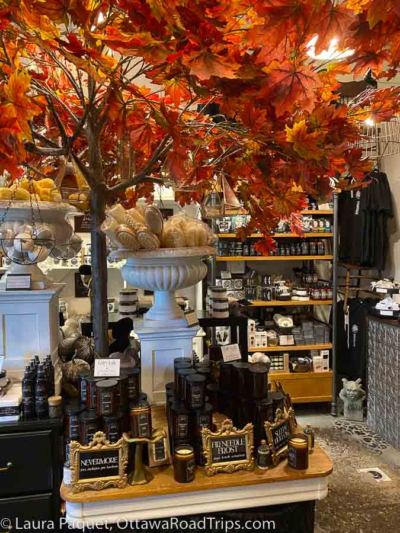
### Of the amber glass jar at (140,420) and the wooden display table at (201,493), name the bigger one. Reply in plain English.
In real life, the wooden display table.

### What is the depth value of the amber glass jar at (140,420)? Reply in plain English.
Approximately 6.8 feet.

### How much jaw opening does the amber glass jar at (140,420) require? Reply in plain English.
About 0.2 feet.

